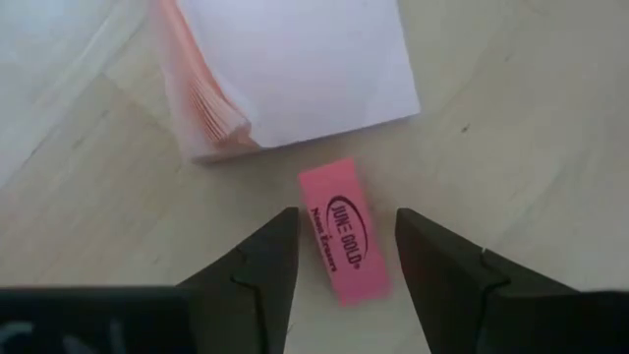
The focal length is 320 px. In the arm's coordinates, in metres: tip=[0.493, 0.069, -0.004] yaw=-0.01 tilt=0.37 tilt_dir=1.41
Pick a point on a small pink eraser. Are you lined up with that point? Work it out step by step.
Small pink eraser: pixel (330, 186)
Going straight down, the gripper lands at: (344, 229)
Gap right in the image ~ -0.005 m
Gap up in the image ~ 0.015 m
Image right, in the arm's axes = (cos(yaw), sin(yaw)) = (cos(-0.01), sin(-0.01)) = (1.000, -0.010)
Image up, in the arm's axes = (-sin(yaw), cos(yaw)) = (0.010, 1.000)
Move = gap right * image right + gap up * image up = -0.005 * (1.000, -0.010) + 0.015 * (0.010, 1.000) = (-0.005, 0.015) m
Target = tip + move = (0.493, 0.069) + (-0.005, 0.015) = (0.488, 0.084) m
Distance to move = sqrt((-0.005)**2 + 0.015**2) = 0.016 m
Lined up (within 0.02 m)? 0.016 < 0.02, so yes
